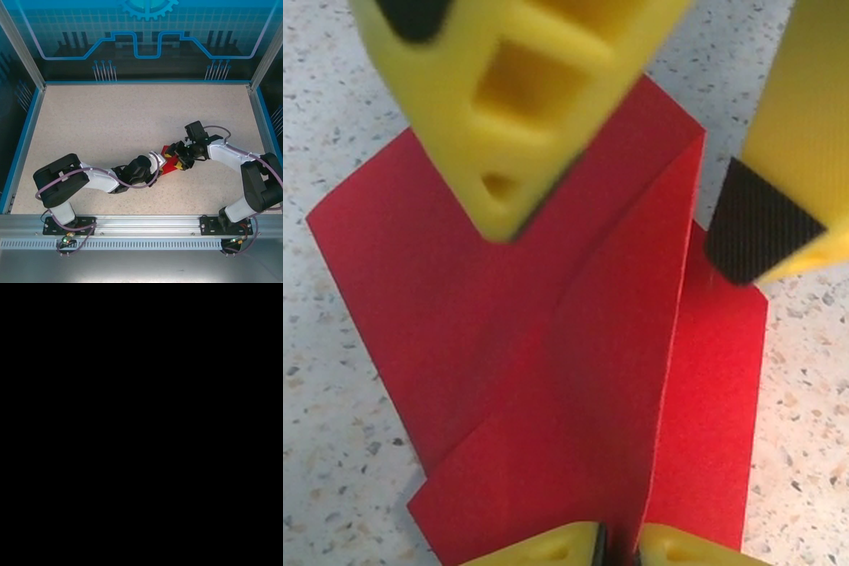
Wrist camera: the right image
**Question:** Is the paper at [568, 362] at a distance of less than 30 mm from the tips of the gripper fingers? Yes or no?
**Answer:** no

